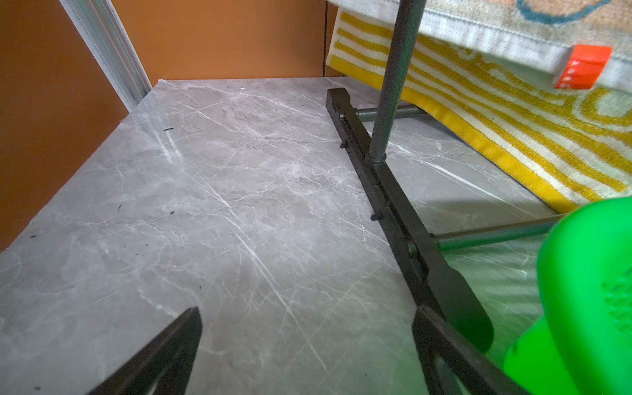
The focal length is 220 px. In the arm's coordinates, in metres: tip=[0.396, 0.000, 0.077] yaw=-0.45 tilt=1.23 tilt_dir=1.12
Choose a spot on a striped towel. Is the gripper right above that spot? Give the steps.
Striped towel: at (556, 137)
Where the gripper would land: (309, 352)
Error right in the picture: about 0.244 m
Error up in the picture: about 0.159 m
Picture right, in the arm's axes = (cos(yaw), sin(yaw)) = (cos(-0.45), sin(-0.45)) = (0.900, -0.435)
Picture up, in the arm's axes = (-sin(yaw), cos(yaw)) = (0.435, 0.900)
Move = error right * picture right + error up * picture up = 0.244 * (0.900, -0.435) + 0.159 * (0.435, 0.900) = (0.289, 0.037) m
Goal = tip + move = (0.396, 0.000) + (0.289, 0.037) = (0.685, 0.037) m
Length of the move = sqrt(0.289^2 + 0.037^2) = 0.291 m
Lined up (within 0.02 m)? 0.291 >= 0.02, so no
